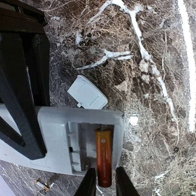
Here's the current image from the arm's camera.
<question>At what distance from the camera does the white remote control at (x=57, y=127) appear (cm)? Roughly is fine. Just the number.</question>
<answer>8</answer>
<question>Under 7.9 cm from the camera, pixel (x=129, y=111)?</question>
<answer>Nope</answer>
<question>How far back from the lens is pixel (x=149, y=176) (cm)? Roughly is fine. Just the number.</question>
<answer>19</answer>
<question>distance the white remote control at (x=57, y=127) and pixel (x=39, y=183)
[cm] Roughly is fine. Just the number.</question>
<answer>34</answer>
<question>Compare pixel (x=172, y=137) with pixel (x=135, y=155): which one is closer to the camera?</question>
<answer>pixel (x=172, y=137)</answer>
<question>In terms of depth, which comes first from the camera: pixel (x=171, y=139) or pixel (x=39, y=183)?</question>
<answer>pixel (x=171, y=139)</answer>
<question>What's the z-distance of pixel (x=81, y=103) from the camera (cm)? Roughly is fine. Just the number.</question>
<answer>19</answer>
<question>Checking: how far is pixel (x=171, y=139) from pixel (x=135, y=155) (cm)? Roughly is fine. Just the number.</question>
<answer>6</answer>
